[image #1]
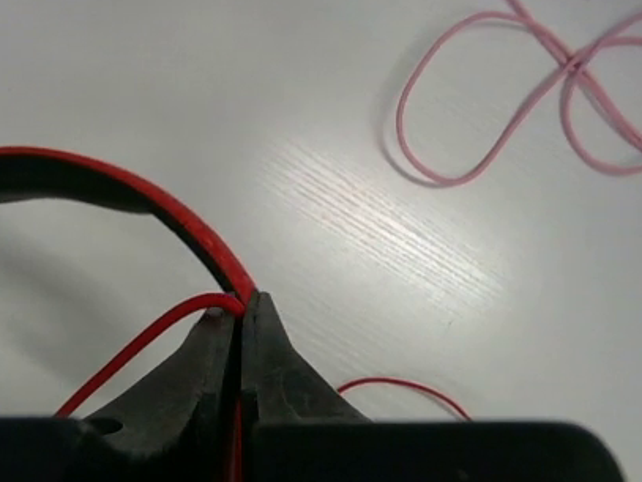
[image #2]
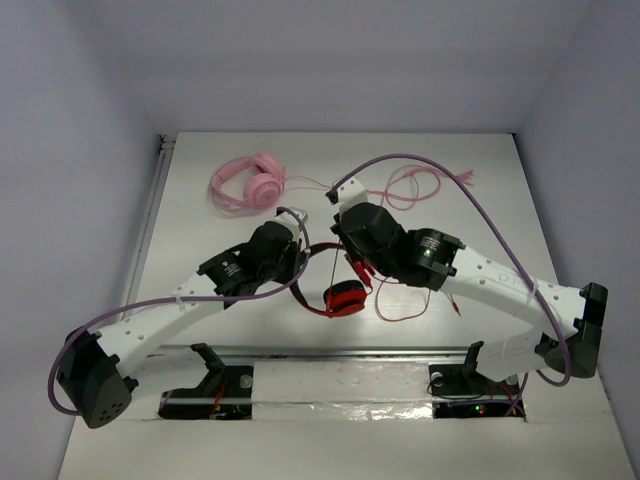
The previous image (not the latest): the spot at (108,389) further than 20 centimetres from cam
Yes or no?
Yes.
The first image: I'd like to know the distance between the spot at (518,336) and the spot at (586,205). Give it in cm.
About 10.6 centimetres.
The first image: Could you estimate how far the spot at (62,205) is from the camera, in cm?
About 37.3 centimetres.
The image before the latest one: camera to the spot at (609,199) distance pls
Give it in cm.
About 45.9 centimetres.
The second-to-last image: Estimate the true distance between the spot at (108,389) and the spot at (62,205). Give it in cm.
About 11.7 centimetres.
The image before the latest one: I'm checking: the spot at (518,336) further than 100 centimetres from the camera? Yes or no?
No.
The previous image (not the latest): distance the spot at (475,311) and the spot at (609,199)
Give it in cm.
About 13.1 centimetres.
